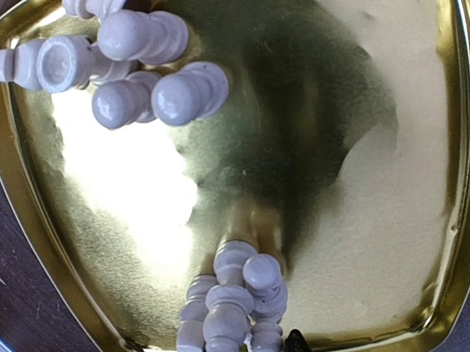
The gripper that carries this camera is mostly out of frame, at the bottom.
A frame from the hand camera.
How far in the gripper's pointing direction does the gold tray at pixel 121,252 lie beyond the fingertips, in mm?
20 mm

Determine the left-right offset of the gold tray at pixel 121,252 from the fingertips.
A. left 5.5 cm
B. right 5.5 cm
A.

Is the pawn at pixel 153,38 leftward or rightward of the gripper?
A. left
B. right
A.

